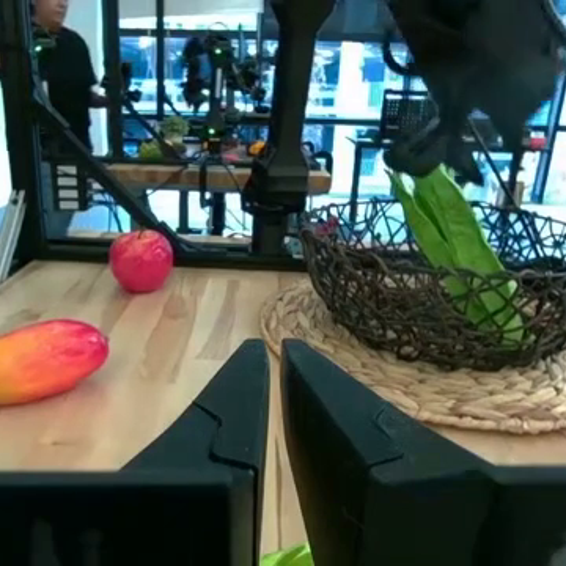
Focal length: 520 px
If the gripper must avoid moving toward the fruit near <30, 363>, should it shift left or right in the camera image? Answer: right
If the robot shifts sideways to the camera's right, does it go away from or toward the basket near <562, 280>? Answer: toward
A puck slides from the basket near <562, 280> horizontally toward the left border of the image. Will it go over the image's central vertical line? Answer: yes
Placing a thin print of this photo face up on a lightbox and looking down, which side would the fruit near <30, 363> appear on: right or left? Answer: left
